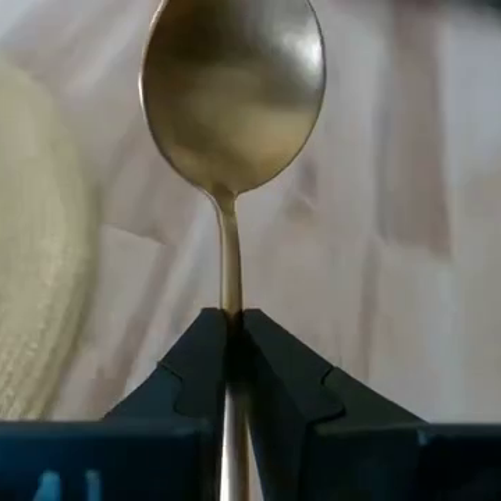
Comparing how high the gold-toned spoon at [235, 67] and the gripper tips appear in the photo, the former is higher.
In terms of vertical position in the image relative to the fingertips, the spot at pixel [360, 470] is further down.
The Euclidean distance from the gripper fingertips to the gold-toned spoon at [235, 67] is 62mm.
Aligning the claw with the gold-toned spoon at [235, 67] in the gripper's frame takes 1mm to the left and 60mm up.
